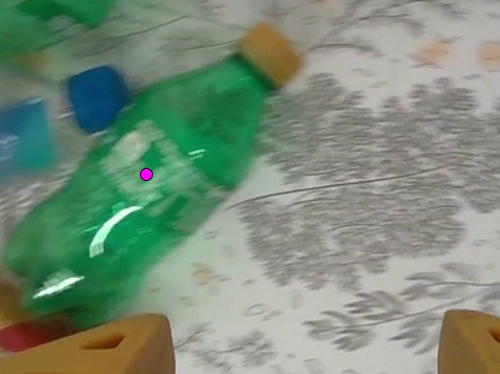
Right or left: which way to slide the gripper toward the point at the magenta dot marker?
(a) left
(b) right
a

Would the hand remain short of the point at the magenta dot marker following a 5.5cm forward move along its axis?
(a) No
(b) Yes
b

